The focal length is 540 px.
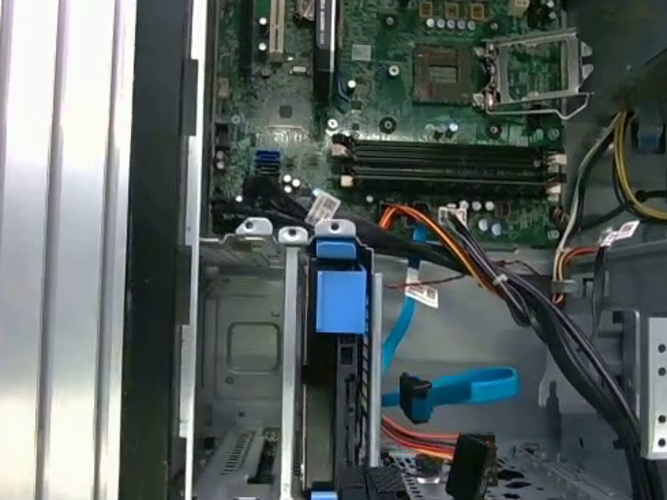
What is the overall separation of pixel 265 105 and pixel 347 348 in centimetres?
21.1

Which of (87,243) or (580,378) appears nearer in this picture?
(580,378)

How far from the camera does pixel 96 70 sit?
1.297 feet

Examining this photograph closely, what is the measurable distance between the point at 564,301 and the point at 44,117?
383 mm

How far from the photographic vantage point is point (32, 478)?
363 mm

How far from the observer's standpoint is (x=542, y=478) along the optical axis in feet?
1.052

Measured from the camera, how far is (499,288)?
1.039ft

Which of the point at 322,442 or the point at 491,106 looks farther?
the point at 491,106

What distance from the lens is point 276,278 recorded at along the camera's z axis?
38.1 centimetres

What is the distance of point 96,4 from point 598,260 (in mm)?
385

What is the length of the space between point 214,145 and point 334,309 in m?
0.185

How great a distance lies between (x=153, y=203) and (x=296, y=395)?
3.87 inches

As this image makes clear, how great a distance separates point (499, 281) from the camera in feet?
1.035

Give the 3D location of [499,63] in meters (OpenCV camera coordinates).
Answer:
(0.116, -0.130, 0.385)

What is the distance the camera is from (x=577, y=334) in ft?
0.966

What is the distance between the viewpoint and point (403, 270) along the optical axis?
0.334m

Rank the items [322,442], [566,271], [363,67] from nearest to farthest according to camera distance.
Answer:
1. [322,442]
2. [566,271]
3. [363,67]

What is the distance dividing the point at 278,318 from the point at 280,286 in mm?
22

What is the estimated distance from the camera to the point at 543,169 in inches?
14.77

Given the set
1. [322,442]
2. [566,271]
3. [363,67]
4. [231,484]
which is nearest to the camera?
[322,442]

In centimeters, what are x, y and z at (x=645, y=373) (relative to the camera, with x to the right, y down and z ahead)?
(13.5, 5.4, 22.9)

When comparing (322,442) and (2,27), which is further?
(2,27)

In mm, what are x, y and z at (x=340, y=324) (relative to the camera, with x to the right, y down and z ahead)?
(3, 32, 227)
